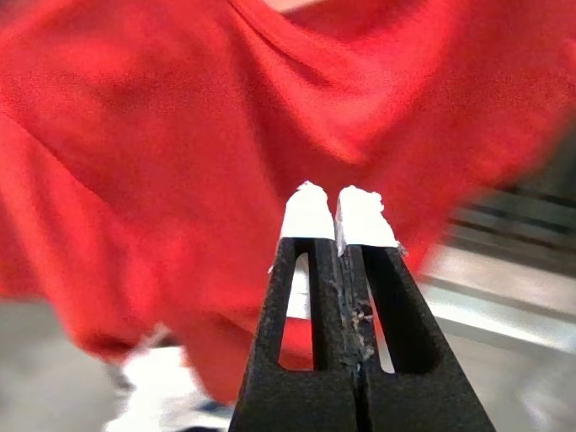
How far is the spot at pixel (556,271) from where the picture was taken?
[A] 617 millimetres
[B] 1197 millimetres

B

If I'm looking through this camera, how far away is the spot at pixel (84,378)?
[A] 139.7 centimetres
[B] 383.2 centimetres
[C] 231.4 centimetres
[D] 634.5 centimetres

A

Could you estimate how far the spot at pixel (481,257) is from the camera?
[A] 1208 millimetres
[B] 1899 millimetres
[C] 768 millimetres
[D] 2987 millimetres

A

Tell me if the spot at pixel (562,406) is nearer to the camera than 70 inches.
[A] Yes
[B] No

A

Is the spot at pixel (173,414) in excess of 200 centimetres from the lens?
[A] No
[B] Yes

A

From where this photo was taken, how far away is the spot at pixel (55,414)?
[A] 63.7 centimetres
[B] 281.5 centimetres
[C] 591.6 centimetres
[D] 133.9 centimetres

D

